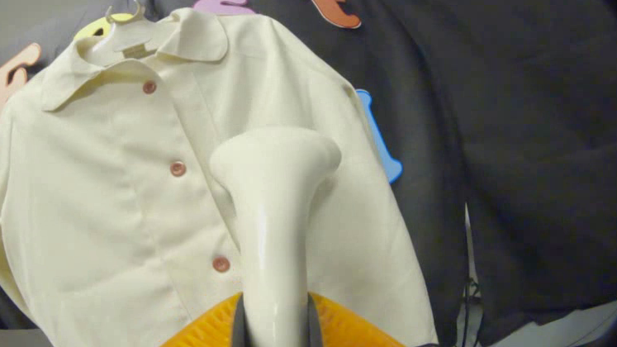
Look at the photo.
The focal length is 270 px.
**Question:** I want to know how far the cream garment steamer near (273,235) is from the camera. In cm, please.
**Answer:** 13.0 cm.

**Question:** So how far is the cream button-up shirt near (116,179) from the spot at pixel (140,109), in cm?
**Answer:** 8.2 cm.

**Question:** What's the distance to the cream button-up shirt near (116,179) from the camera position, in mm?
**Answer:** 195 mm.

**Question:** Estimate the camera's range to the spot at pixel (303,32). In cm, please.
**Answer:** 77.1 cm.

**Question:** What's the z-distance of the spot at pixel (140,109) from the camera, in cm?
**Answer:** 21.9 cm.

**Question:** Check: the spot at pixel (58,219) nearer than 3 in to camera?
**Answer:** No.

